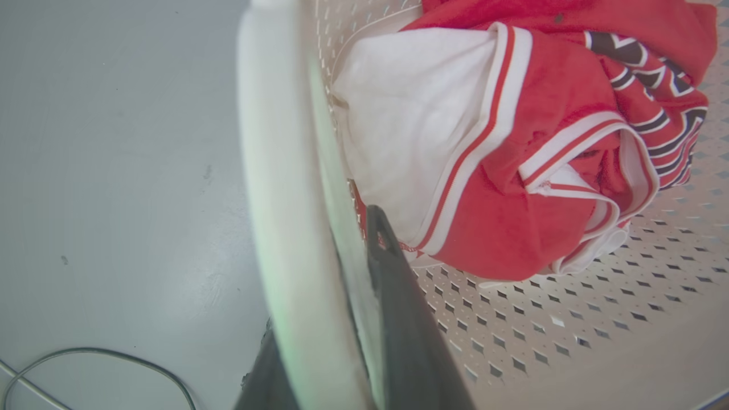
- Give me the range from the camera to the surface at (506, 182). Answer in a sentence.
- The depth is 0.194 meters.
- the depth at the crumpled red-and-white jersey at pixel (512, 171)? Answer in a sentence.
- It's 0.191 meters away.
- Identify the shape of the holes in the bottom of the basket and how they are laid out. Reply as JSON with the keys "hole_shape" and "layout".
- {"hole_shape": "diamond", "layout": "regular rows"}
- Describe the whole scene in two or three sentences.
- A pale perforated basket holding crumpled red and white clothing, with a patch of black-and-white striped trim, fills the right side of the view. The basket's rim runs down the middle, blurred up close, with dark gripper fingers near the bottom. To the left is a plain grey surface with a few small marks and a thin cable curving across its lower corner.
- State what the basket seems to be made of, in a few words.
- Pale molded plastic
